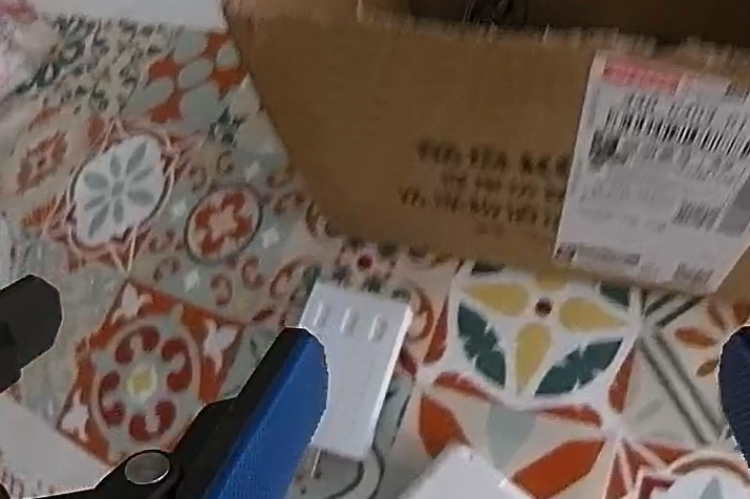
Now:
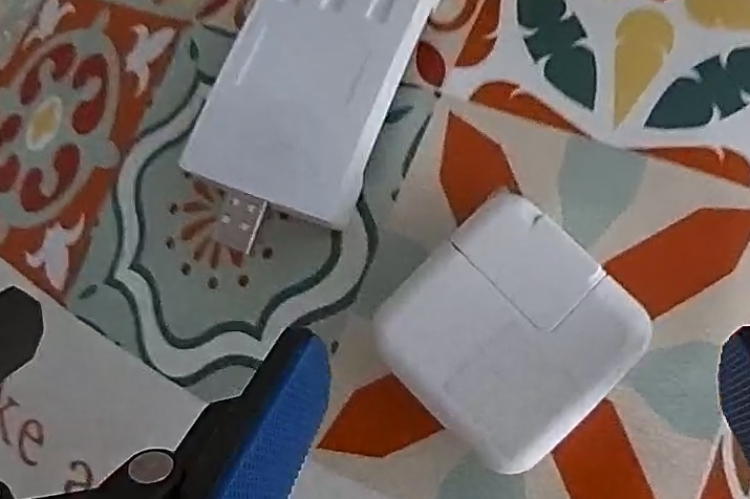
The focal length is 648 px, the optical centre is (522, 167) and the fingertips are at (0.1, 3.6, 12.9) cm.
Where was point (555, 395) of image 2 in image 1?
out of view
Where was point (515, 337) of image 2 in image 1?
out of view
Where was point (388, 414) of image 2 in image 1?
out of view
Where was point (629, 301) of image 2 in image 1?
[524, 496]
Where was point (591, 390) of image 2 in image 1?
out of view
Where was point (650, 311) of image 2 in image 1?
out of view
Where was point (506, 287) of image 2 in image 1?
[459, 488]
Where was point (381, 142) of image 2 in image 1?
[383, 411]
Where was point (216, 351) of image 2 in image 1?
out of view
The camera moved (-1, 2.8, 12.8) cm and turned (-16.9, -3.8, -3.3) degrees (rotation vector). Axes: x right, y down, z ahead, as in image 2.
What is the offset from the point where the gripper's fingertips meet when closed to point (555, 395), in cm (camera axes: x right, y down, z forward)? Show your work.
Match in image 1: out of view, so can't triangulate
Depth ≈ 11.8 cm
Right of the camera ≈ 0.6 cm
Down from the camera ≈ 4.4 cm
From the fingertips = (right, down, depth) - fingertips = (0.6, 4.4, 11.8) - (0.1, 3.6, 12.9) = (0.5, 0.8, -1.1) cm
If I closed now, would that point be between the fingertips? yes
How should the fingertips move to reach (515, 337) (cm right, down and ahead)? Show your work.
Match in image 1: out of view, so can't triangulate
Depth ≈ 12.2 cm
Right of the camera = (x - centre x) · depth / focal length = (515 - 522) · 12.2 / 648 = -0.1 cm
Down from the camera = (y - centre y) · depth / focal length = (337 - 167) · 12.2 / 648 = 3.2 cm
From the fingertips = (right, down, depth) - fingertips = (-0.1, 3.2, 12.2) - (0.1, 3.6, 12.9) = (-0.2, -0.4, -0.7) cm
If I closed now, would that point be between the fingertips? yes
